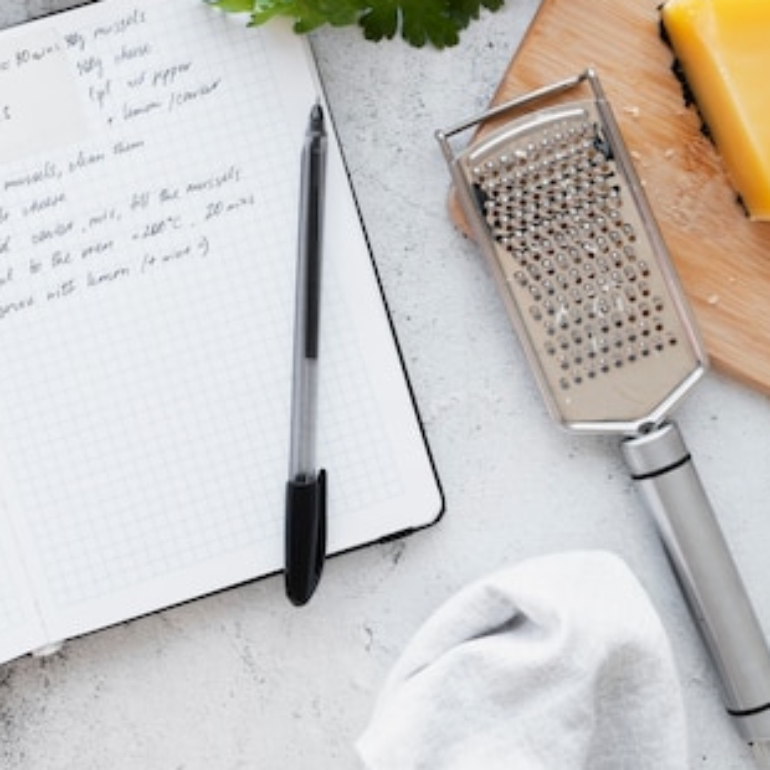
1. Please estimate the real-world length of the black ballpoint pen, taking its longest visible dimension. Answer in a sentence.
The longest side of the black ballpoint pen is approximately 0.15 m.
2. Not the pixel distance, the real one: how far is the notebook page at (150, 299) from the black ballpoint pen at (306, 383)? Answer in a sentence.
The estimated distance from the black ballpoint pen at (306, 383) to the notebook page at (150, 299) is 0.06 m.
